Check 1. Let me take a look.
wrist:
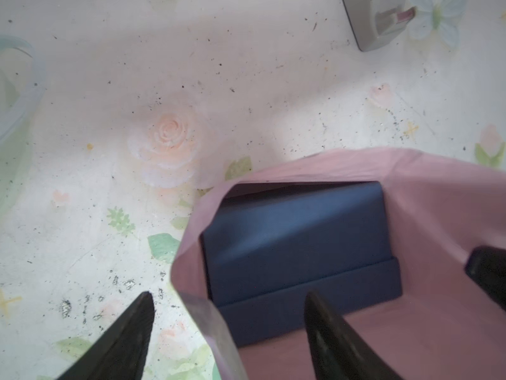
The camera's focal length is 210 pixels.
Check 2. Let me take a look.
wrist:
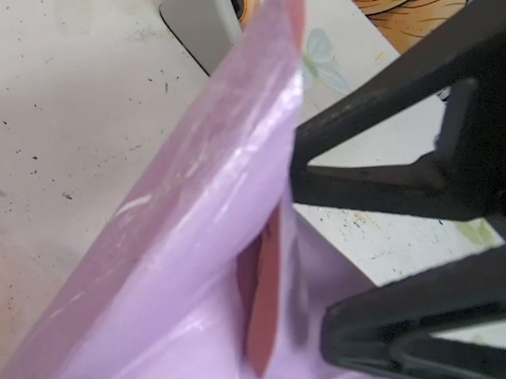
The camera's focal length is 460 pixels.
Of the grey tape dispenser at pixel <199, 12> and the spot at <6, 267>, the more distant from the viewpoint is the grey tape dispenser at pixel <199, 12>.
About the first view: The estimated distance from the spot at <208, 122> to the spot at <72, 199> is 16.9 centimetres.
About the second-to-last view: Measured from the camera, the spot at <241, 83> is 25.6 centimetres away.
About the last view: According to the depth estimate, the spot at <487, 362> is 11.8 centimetres from the camera.
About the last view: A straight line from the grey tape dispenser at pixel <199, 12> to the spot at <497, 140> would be 27.5 centimetres long.
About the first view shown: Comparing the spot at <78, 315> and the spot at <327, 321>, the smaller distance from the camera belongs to the spot at <327, 321>.
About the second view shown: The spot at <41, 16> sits 32.4 centimetres from the camera.
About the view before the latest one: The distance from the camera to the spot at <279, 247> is 13.7 centimetres.
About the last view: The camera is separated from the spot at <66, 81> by 30.8 centimetres.
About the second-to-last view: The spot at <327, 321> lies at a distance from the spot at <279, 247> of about 6.0 centimetres.
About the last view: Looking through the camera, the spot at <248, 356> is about 12.0 centimetres away.
